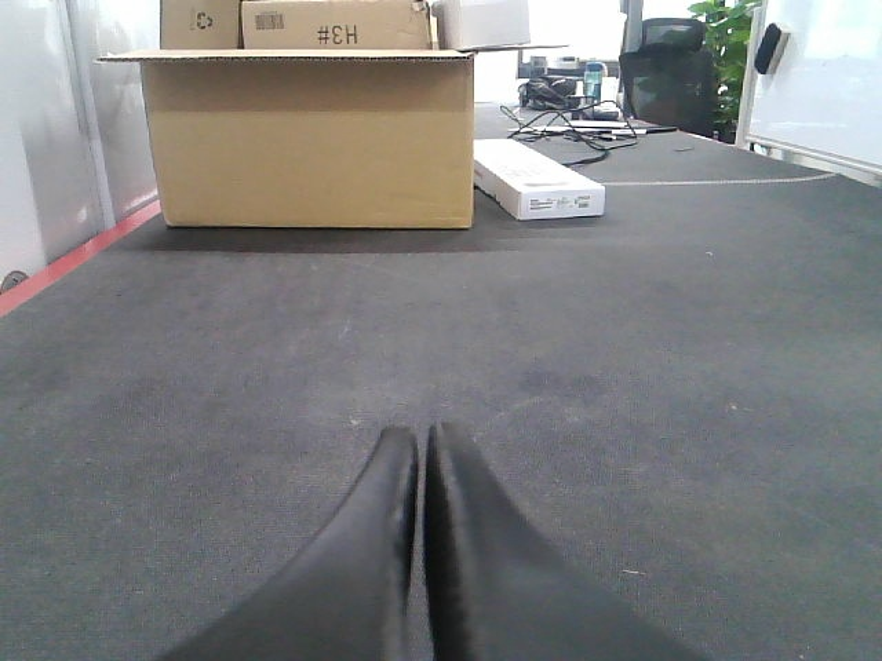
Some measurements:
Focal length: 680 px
Operator: how long is the cardboard box at (270, 138)
Answer in cm. Number only.
Robot: 44.4
Operator: At what distance from the camera does the white box at (470, 24) appear, in cm? Number only.
Robot: 83.6
